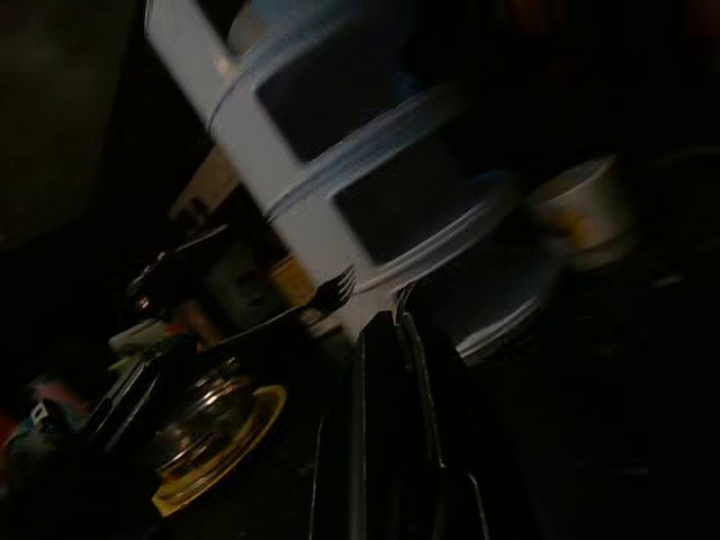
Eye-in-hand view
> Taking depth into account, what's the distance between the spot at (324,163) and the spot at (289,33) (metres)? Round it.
0.11 m
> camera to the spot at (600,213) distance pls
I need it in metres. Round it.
0.44 m
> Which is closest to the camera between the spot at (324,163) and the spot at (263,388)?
The spot at (324,163)
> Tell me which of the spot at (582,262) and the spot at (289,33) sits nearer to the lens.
The spot at (289,33)
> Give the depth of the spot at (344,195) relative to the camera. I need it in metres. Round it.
0.43 m
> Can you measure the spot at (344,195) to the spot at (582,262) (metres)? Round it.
0.25 m
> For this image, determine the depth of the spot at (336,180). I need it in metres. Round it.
0.42 m
